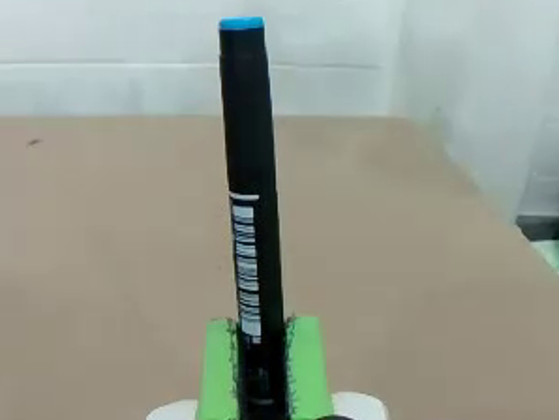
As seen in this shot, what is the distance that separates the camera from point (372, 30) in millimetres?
1679

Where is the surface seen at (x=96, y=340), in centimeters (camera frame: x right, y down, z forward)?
(-11.8, 8.6, 42.8)

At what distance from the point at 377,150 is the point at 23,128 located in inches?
14.98

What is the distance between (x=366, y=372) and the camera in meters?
0.434

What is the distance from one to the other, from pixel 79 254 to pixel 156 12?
115.6 centimetres

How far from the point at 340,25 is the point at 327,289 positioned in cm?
126.3

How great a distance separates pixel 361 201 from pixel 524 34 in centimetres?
138.3

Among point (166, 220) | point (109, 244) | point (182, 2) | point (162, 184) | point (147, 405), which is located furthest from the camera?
point (182, 2)

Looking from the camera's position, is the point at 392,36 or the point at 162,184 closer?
the point at 162,184

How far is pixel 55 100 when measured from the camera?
1.604 metres

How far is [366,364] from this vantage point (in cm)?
44.1

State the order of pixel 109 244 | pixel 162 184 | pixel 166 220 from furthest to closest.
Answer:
pixel 162 184, pixel 166 220, pixel 109 244

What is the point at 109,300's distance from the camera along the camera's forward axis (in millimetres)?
462

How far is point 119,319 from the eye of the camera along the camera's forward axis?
0.449m

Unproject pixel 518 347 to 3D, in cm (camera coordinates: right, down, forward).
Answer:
(17.5, 10.1, 47.0)

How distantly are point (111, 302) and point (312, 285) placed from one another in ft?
0.489

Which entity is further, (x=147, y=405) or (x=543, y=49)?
(x=543, y=49)

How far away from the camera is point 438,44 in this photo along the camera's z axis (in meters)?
1.734

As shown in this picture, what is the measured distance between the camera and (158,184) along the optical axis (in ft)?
2.008

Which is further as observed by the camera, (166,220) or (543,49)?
(543,49)

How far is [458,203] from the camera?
65.4 cm

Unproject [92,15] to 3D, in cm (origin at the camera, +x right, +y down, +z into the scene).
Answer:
(-43.5, -45.4, 150.9)

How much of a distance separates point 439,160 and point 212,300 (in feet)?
1.187
